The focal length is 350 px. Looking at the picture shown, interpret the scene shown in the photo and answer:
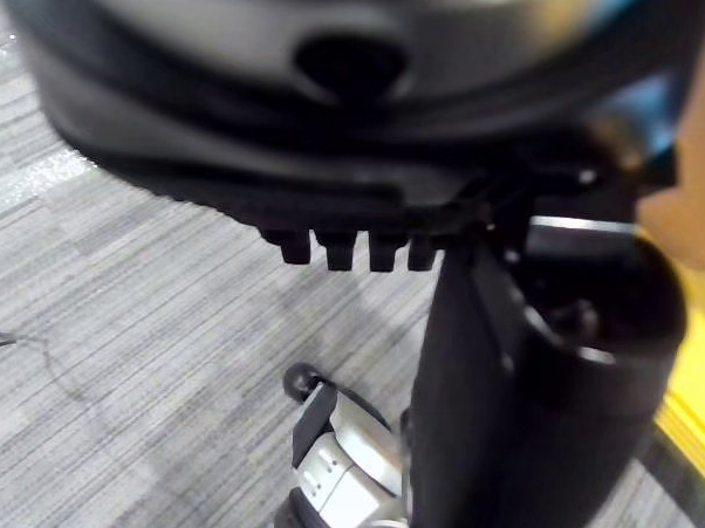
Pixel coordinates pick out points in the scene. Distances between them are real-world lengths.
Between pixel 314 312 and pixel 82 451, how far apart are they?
0.398 m

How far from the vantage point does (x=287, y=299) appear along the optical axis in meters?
0.636

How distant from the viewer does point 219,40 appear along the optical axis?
4.2 cm

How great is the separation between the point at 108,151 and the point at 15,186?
0.802 m

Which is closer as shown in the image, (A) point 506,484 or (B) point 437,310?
(A) point 506,484

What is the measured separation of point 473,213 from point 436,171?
0.54 inches

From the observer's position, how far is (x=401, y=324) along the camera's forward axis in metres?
0.655

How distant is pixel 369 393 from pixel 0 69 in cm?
91.7

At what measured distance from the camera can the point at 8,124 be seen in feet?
2.157

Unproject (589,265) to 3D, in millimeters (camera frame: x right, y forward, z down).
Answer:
(37, 52, 0)

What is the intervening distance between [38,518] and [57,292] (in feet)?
1.083

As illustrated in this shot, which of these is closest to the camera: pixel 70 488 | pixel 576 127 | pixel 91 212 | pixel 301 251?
pixel 576 127

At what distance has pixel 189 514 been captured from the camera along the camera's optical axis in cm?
52.1

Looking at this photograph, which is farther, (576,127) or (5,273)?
(5,273)

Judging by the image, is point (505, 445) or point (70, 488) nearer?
point (505, 445)

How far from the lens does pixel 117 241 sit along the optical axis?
24.43 inches

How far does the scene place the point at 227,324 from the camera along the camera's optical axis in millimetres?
606

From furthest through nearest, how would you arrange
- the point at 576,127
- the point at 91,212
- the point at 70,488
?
the point at 91,212
the point at 70,488
the point at 576,127

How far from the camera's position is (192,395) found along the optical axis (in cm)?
57.0

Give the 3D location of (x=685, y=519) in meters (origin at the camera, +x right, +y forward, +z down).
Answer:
(0.644, 0.613, 0.493)

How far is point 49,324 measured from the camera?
0.568 metres

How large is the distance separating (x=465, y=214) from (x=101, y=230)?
2.361 feet

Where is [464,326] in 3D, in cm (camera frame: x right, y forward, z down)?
(2.0, 6.1, 1.1)
